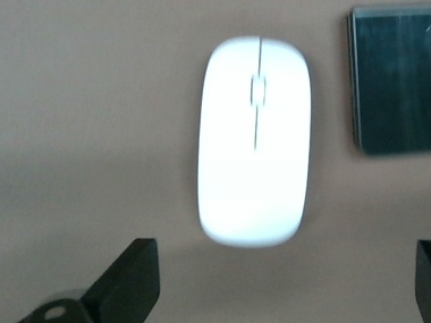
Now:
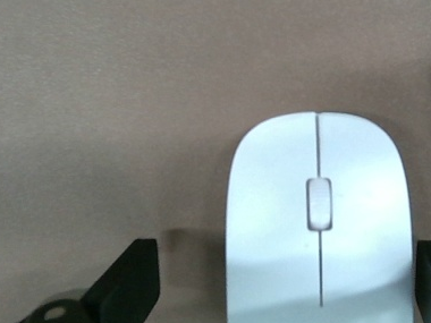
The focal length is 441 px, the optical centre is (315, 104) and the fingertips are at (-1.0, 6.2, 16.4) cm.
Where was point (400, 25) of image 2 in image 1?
out of view
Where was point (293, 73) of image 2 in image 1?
[247, 17]
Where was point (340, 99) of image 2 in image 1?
[274, 33]
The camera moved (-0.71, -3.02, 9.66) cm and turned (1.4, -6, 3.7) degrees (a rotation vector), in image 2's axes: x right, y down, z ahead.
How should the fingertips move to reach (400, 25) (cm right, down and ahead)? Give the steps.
Same point in image 1: out of view, so can't triangulate
Depth by eye: about 14.9 cm
Right of the camera = (x - centre x) * depth / focal length = (400 - 315) * 14.9 / 441 = 2.9 cm
Down from the camera = (y - centre y) * depth / focal length = (25 - 104) * 14.9 / 441 = -2.7 cm
Offset = (right, down, depth) - fingertips = (2.9, -2.7, 14.9) - (-1.0, 6.2, 16.4) = (3.9, -8.9, -1.5) cm
Between the fingers? no
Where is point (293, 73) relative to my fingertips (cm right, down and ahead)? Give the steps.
Same point in image 1: (247, 17)
Lens distortion: small
Corrected for the turn = (247, 17) rotated by (-1.4, 6, -3.7) degrees = (289, 32)
Disparity in y = 32 - 73 = -41 px
Pixels from centre = 32 - 104 = -72 px
Depth = (focal length * move down - pixels from centre * move ahead) / disparity = (441 * (-3.02) - (-72) * 9.66) / (-41) = (-1331.82 - (-695.52)) / (-41) = -636.3 / (-41) = 15.5 cm
Right of the camera = (x - centre x) * depth / focal length = (293 - 315) * 15.5 / 441 = -0.8 cm
Down from the camera = (y - centre y) * depth / focal length = (73 - 104) * 15.5 / 441 = -1.1 cm
Offset = (right, down, depth) - fingertips = (-0.8, -1.1, 15.5) - (-1.0, 6.2, 16.4) = (0.2, -7.3, -0.9) cm
Between the fingers? no
